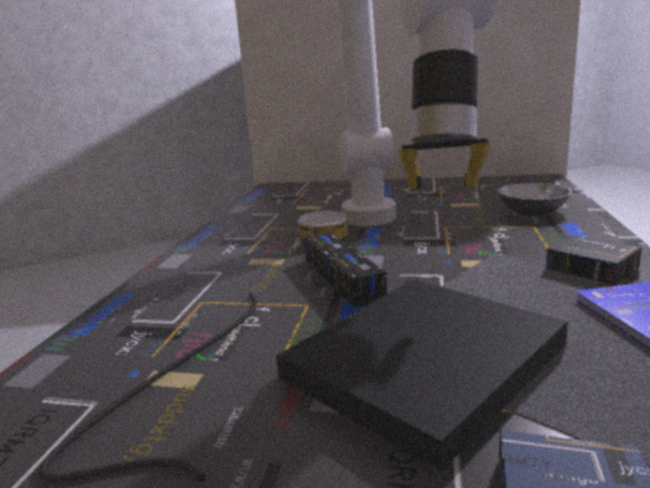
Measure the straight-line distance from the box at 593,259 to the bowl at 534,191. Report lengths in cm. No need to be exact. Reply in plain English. Straight line: 36 centimeters.
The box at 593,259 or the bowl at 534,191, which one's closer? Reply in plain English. Pretty sure it's the box.
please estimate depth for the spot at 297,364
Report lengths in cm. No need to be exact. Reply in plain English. Maybe 45 centimeters.
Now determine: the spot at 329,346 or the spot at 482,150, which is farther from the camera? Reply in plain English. It would be the spot at 482,150.
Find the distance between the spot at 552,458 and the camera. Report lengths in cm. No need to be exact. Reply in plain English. Somewhere near 33 centimeters.
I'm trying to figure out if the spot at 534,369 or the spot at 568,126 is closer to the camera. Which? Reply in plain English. I'd say the spot at 534,369.
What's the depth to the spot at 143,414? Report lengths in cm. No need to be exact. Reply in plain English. Depth: 44 centimeters.
